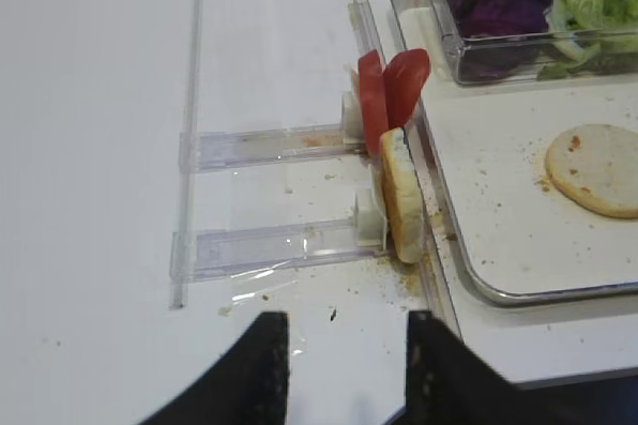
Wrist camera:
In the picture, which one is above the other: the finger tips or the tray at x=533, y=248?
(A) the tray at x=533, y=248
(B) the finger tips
A
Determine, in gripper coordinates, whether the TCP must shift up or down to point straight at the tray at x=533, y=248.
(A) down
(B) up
A
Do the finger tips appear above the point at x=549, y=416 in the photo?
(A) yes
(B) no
A
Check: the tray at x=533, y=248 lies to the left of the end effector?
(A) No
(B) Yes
A
